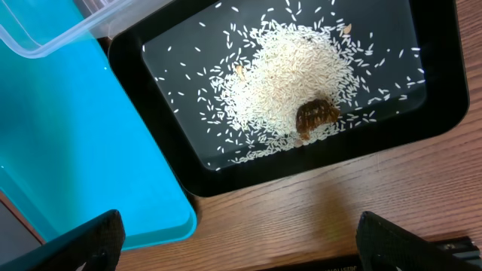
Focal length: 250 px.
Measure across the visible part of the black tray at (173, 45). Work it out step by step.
Real span ≈ 28.0 cm
Opposite edges: (138, 113), (458, 27)
Span in pixels = √((458 - 138)² + (113 - 27)²) = 331 px
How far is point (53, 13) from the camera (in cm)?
26.1
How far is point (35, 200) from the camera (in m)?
0.400
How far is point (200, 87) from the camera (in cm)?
26.2
